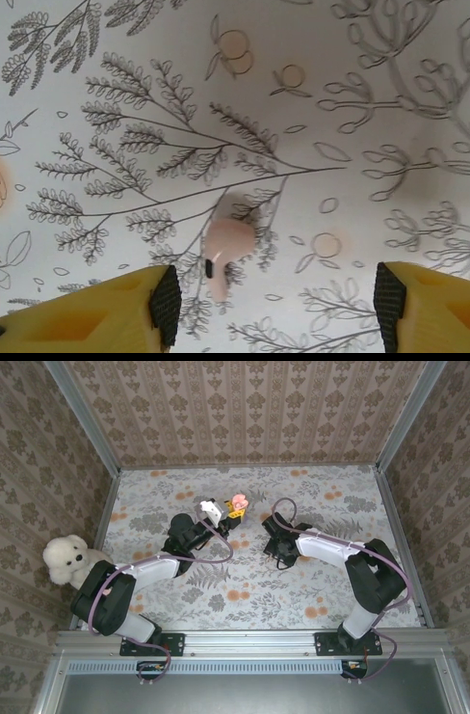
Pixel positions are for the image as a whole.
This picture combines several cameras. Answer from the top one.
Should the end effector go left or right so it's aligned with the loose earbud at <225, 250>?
Left.

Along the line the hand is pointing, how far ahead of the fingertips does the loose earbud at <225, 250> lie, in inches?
0.9 in.

